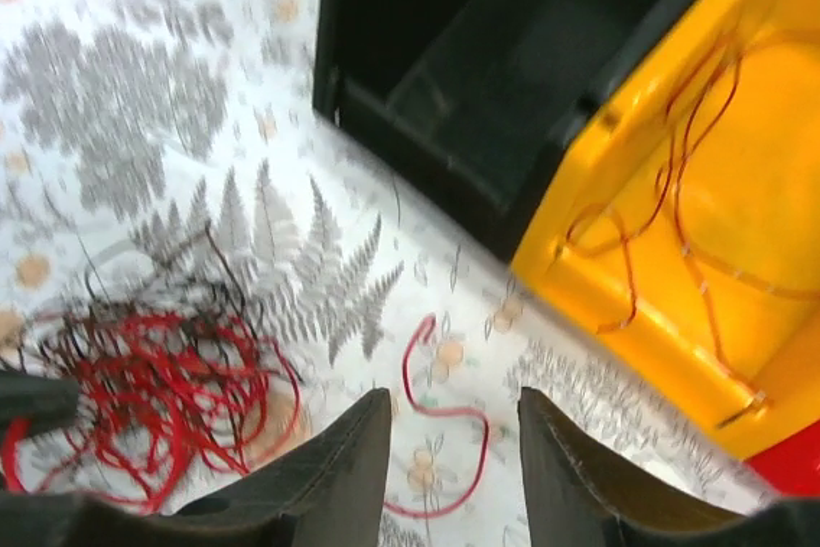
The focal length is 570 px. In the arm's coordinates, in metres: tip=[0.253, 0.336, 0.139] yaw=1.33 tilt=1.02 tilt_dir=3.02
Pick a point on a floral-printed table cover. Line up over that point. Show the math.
Floral-printed table cover: pixel (156, 114)
Spot straight below the gripper: (505, 404)
Gap right in the image ~ -0.194 m
Gap up in the image ~ 0.159 m
Image right, in the arm's axes = (cos(yaw), sin(yaw)) = (cos(1.33), sin(1.33)) = (0.238, 0.971)
Image up, in the arm's axes = (-sin(yaw), cos(yaw)) = (-0.971, 0.238)
Move = gap right * image right + gap up * image up = -0.194 * (0.238, 0.971) + 0.159 * (-0.971, 0.238) = (-0.201, -0.151) m
Goal = tip + move = (0.253, 0.336) + (-0.201, -0.151) = (0.052, 0.185) m
Distance to move = sqrt((-0.201)**2 + (-0.151)**2) = 0.251 m
Lined up already (within 0.02 m)? 0.251 >= 0.02, so no
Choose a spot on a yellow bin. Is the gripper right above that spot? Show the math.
Yellow bin: pixel (723, 228)
Spot straight below the gripper: (505, 404)
Gap right in the image ~ 0.099 m
Gap up in the image ~ 0.078 m
Image right, in the arm's axes = (cos(yaw), sin(yaw)) = (cos(1.33), sin(1.33)) = (0.238, 0.971)
Image up, in the arm's axes = (-sin(yaw), cos(yaw)) = (-0.971, 0.238)
Move = gap right * image right + gap up * image up = 0.099 * (0.238, 0.971) + 0.078 * (-0.971, 0.238) = (-0.052, 0.115) m
Goal = tip + move = (0.253, 0.336) + (-0.052, 0.115) = (0.201, 0.451) m
Distance to move = sqrt((-0.052)**2 + 0.115**2) = 0.126 m
Lined up (within 0.02 m)? 0.126 >= 0.02, so no
